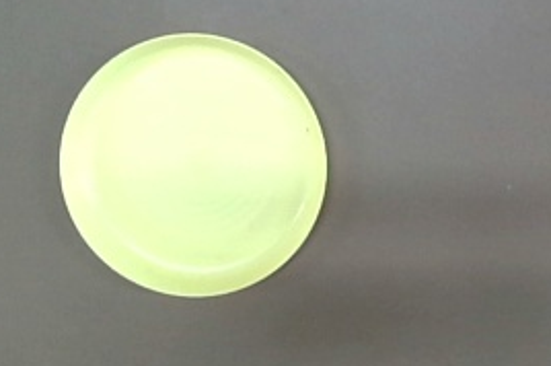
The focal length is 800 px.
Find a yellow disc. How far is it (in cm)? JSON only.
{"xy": [194, 165], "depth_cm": 56.7}
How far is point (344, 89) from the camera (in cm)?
56.8
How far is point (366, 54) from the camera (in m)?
0.566
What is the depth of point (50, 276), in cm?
57.5
